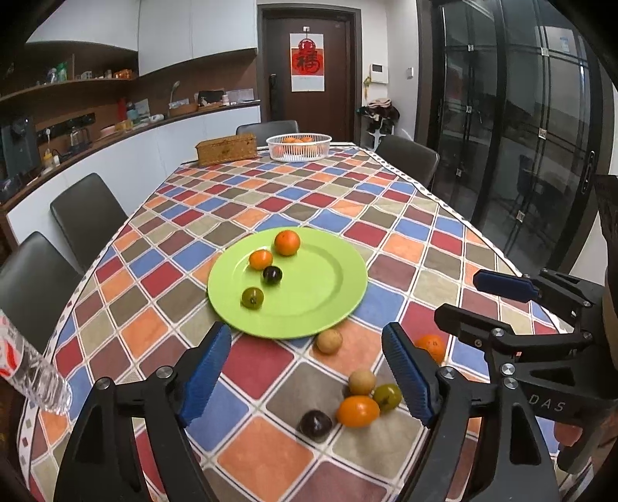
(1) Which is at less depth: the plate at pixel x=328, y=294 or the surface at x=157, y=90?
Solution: plate at pixel x=328, y=294
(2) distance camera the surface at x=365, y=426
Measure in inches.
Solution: 7.1
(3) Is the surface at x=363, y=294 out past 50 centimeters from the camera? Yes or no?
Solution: no
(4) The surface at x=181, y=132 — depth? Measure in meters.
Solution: 1.573
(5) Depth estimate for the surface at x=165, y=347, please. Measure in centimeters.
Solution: 24.7
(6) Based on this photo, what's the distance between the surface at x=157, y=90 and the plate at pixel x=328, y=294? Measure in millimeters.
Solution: 2422
